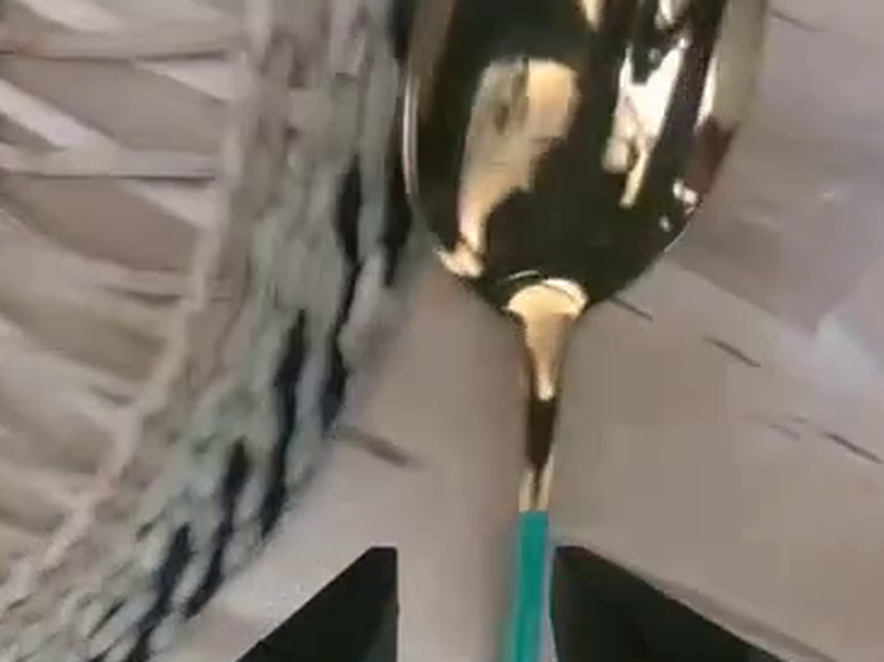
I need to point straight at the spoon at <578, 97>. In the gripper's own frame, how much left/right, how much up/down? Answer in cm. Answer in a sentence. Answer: To center the spoon at <578, 97> on the tool axis, the gripper moves 1.2 centimeters right and 6.1 centimeters up.
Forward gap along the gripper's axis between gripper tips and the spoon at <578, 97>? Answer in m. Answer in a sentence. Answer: Measured along the approach axis, the fingertips are short of the spoon at <578, 97> by 0.012 meters.
